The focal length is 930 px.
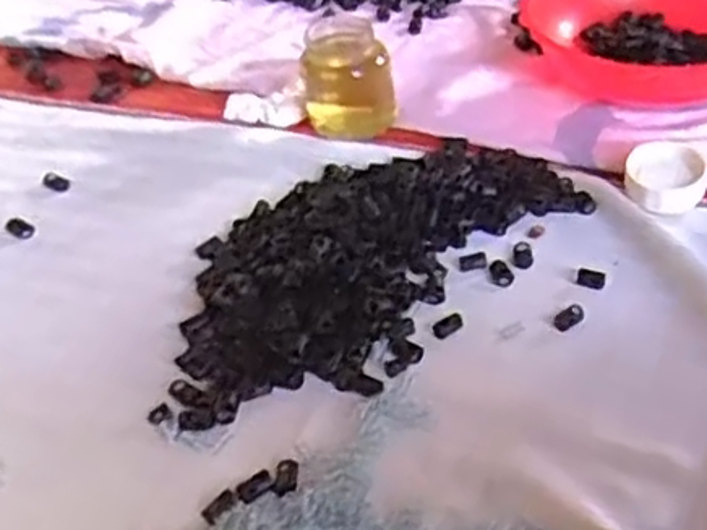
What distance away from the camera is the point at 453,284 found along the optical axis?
0.64m

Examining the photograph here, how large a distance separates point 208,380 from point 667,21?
1.870 feet

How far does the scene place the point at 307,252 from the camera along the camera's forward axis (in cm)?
65.9

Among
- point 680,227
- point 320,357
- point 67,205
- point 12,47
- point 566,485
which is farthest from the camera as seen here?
point 12,47

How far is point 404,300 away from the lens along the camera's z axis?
24.83 inches

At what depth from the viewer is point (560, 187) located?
2.319 feet

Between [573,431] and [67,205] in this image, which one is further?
[67,205]

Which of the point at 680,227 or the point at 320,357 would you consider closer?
the point at 320,357

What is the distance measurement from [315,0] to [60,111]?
0.28 m

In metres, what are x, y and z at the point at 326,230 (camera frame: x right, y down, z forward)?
(-0.015, -0.024, 0.675)

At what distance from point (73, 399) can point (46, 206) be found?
217mm

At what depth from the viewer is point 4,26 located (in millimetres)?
1040

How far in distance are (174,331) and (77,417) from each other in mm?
80

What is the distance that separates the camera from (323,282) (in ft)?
2.08

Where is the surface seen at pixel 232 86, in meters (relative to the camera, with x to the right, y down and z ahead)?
(-0.103, -0.163, 0.887)

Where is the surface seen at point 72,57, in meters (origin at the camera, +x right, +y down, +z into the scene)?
(-0.258, -0.199, 0.961)

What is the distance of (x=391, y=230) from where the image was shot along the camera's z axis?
2.195 feet

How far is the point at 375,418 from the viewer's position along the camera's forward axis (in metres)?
0.56

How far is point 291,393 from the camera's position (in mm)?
593

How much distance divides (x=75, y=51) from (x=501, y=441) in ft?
2.08

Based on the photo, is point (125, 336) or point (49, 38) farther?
point (49, 38)

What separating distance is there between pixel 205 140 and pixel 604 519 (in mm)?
482

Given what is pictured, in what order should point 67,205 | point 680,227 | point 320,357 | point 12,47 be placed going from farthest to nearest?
point 12,47, point 67,205, point 680,227, point 320,357
